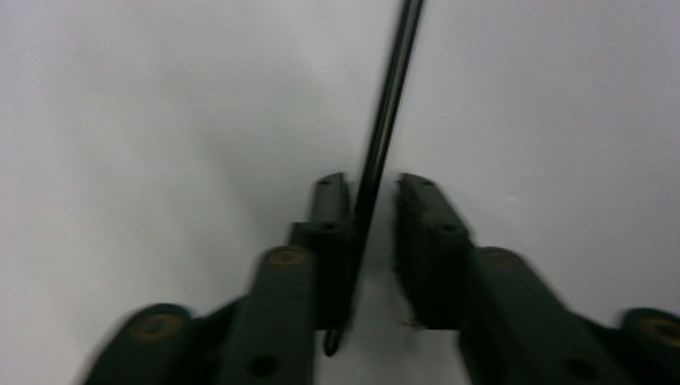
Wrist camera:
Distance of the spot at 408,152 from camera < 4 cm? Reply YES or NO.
NO
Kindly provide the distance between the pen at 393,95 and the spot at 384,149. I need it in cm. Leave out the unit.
1.5
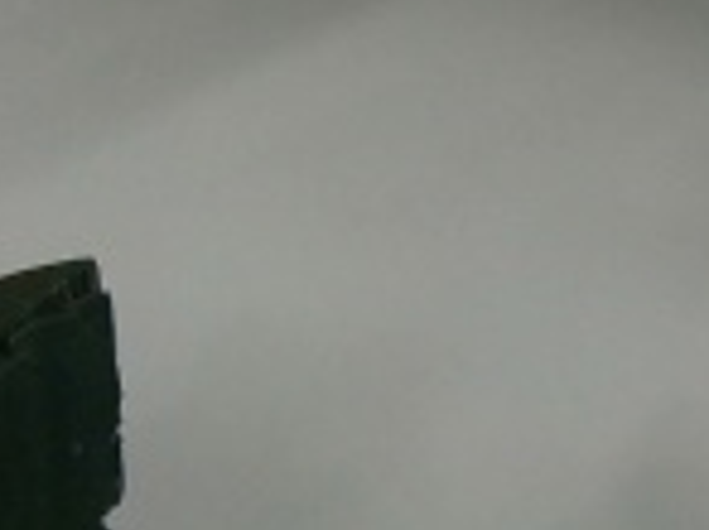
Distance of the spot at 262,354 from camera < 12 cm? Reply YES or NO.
NO
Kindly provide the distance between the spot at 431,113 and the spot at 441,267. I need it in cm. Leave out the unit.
4.6
